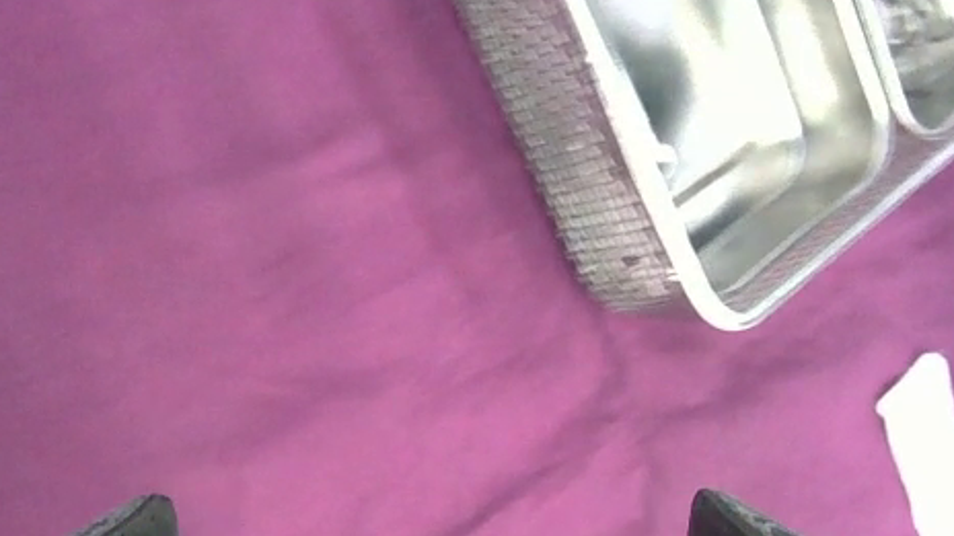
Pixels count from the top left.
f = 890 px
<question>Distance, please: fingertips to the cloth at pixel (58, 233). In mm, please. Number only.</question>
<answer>188</answer>
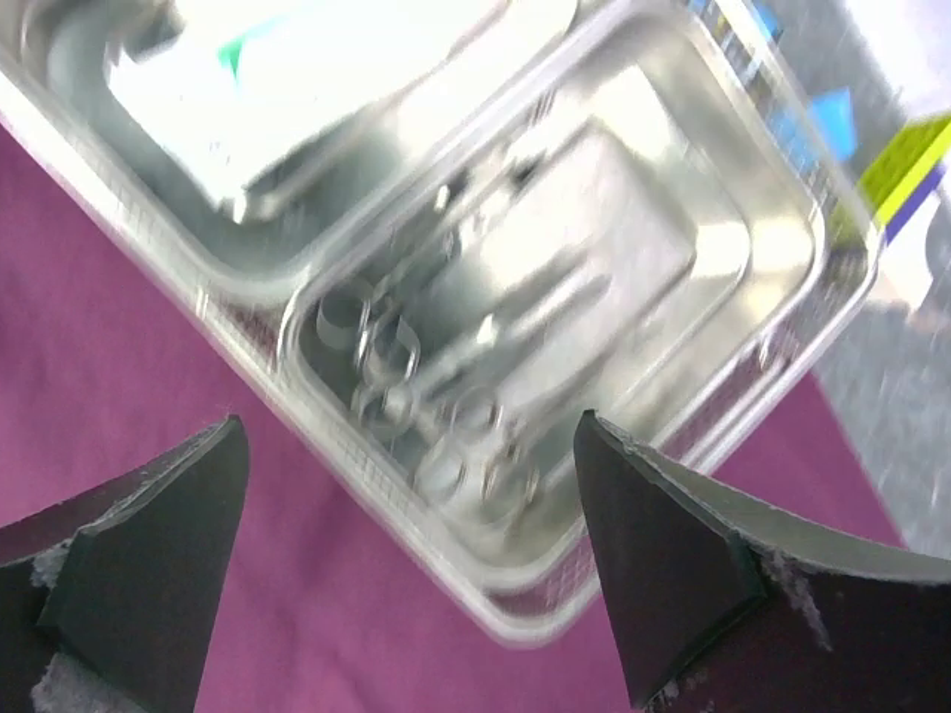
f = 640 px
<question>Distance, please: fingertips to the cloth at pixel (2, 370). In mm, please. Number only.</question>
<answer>204</answer>
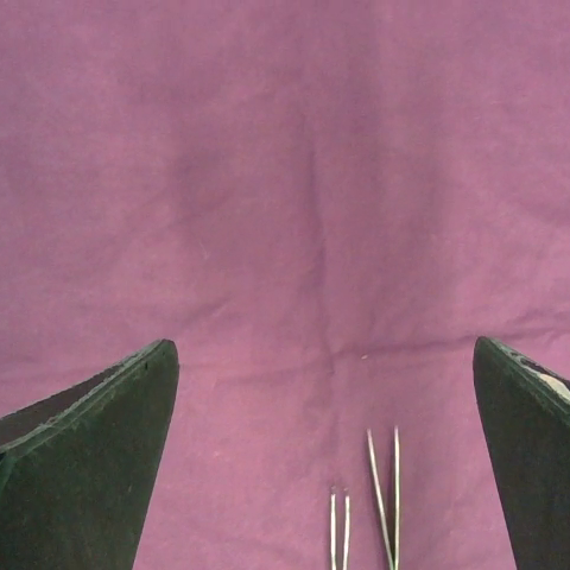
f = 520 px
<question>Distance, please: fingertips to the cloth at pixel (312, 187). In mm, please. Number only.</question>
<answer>167</answer>
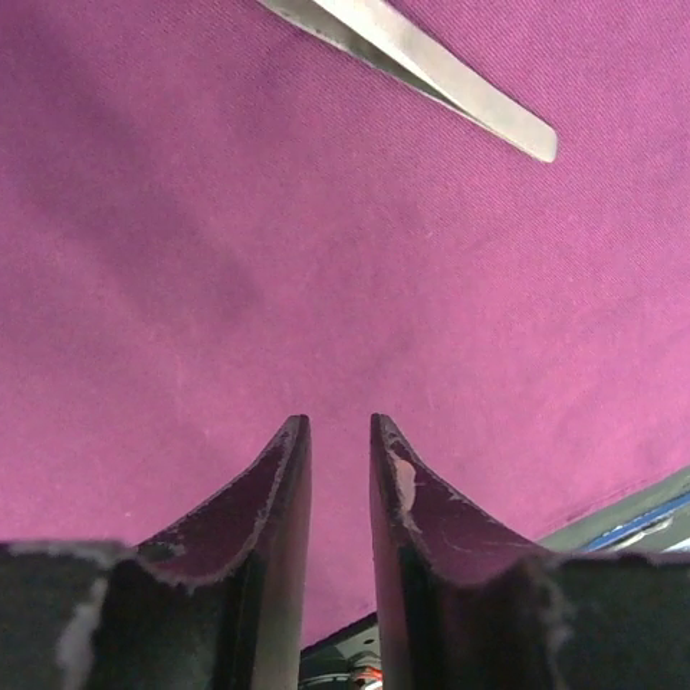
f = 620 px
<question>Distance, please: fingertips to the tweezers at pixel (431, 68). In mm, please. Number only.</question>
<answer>85</answer>
